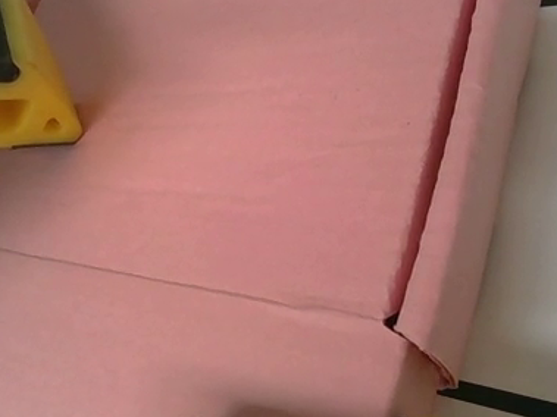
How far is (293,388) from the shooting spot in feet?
0.306

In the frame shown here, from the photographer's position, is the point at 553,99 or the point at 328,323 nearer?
the point at 328,323

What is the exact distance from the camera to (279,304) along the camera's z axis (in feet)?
0.331

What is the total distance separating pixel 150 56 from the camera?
14.9cm

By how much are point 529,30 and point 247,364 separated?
0.332 feet

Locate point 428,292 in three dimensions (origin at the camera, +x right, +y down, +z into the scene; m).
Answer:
(0.024, 0.013, 0.092)

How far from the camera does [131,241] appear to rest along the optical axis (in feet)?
0.410

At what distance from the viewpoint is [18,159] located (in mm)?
159

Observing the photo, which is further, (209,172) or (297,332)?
(209,172)

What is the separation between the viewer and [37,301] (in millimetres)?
132

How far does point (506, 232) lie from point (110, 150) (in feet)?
0.308

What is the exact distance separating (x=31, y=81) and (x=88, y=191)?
0.028 m

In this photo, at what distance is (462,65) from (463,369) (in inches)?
2.42

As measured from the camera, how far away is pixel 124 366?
0.366ft

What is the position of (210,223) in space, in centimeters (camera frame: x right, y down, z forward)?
(-1.3, 0.3, 11.6)

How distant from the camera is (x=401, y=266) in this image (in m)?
0.094

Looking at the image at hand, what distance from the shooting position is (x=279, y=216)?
10.9cm

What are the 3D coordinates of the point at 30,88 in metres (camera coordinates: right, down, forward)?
(-0.053, -0.025, 0.125)

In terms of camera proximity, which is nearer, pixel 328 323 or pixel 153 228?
pixel 328 323

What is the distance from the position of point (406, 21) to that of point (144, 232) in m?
0.068
